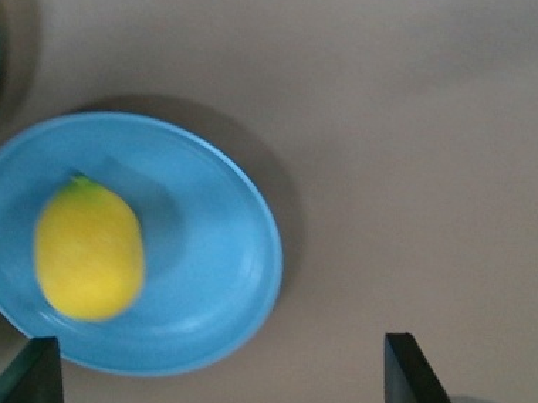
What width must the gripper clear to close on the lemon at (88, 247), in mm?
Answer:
60
